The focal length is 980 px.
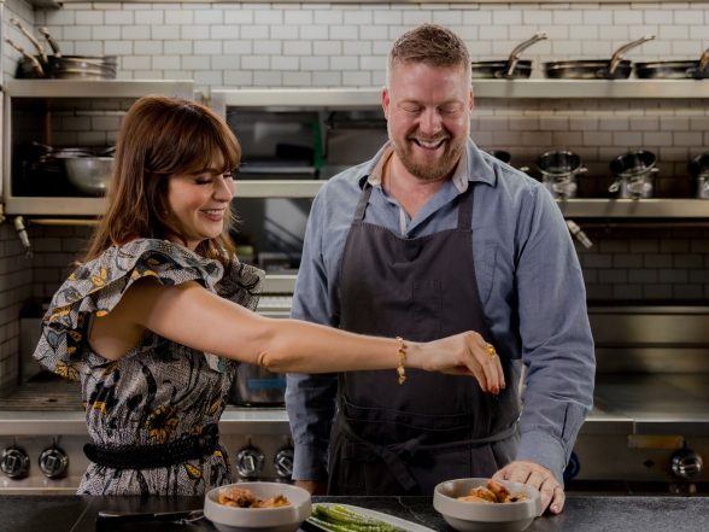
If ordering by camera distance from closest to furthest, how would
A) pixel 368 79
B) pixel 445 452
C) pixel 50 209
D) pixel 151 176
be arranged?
pixel 151 176, pixel 445 452, pixel 50 209, pixel 368 79

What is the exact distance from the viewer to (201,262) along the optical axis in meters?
2.11

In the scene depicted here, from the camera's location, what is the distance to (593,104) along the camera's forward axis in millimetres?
4594

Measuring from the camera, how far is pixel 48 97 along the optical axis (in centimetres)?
384

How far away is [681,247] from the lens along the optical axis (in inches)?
184

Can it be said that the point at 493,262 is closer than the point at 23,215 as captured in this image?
Yes

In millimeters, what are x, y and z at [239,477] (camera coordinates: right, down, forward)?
(-414, 759, 3517)

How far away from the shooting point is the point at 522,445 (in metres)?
2.33

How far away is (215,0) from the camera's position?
4357 mm

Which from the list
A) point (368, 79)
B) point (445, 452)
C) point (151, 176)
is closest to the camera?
point (151, 176)

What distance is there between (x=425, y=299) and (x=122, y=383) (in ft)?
2.98

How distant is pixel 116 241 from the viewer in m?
2.10

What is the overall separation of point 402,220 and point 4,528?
4.54 feet

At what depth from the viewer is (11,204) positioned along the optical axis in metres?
3.82

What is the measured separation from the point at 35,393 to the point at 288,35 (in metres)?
1.94

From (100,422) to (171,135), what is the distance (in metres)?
0.65

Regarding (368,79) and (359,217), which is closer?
(359,217)

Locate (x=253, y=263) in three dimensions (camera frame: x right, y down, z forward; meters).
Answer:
(-0.45, -0.01, 4.38)

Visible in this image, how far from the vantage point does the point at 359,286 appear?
275 cm

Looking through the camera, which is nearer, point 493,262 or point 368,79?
point 493,262

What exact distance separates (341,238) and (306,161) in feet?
4.81

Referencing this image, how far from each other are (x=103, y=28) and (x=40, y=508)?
9.81 feet

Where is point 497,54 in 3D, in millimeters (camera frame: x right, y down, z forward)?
(652, -965, 4532)
